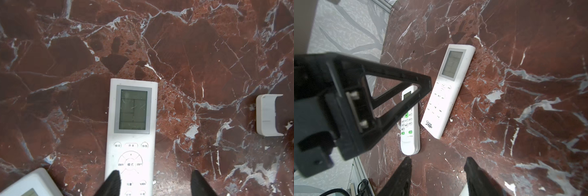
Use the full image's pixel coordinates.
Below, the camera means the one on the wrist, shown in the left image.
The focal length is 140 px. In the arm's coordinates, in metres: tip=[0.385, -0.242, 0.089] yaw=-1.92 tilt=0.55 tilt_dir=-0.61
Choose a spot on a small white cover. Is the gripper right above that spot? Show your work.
Small white cover: pixel (266, 115)
Where the gripper would land: (146, 153)
Offset right in the picture ≈ 0.177 m
Offset up in the picture ≈ 0.038 m
Picture right, in the arm's axes = (cos(yaw), sin(yaw)) = (cos(-1.92), sin(-1.92)) = (-0.342, -0.940)
Picture up, in the arm's axes = (-sin(yaw), cos(yaw)) = (0.940, -0.342)
Move = offset right · picture right + offset up · picture up = 0.177 · (-0.342, -0.940) + 0.038 · (0.940, -0.342) = (-0.025, -0.179) m
New position = tip + move = (0.385, -0.242) + (-0.025, -0.179) = (0.360, -0.421) m
Distance to move = √((-0.025)² + (-0.179)²) = 0.181 m
Lined up (within 0.02 m)? 0.181 ≥ 0.02, so no
